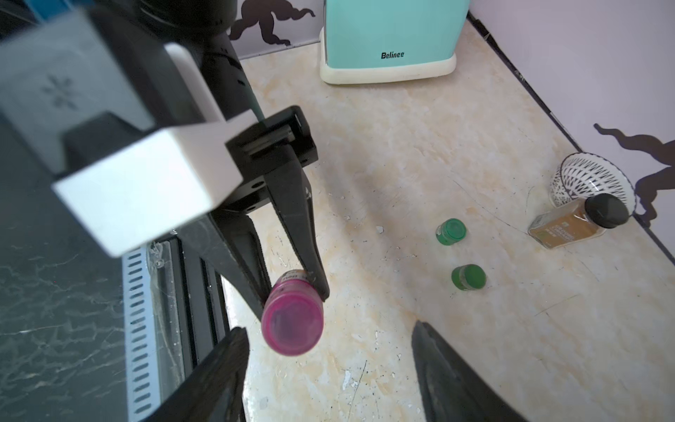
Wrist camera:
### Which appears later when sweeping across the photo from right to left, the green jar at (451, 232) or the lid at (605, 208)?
the green jar

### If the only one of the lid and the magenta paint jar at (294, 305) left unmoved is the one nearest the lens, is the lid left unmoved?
no

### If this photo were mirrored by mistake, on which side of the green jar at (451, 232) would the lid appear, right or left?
left

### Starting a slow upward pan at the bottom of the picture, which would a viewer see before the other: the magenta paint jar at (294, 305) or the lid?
the magenta paint jar

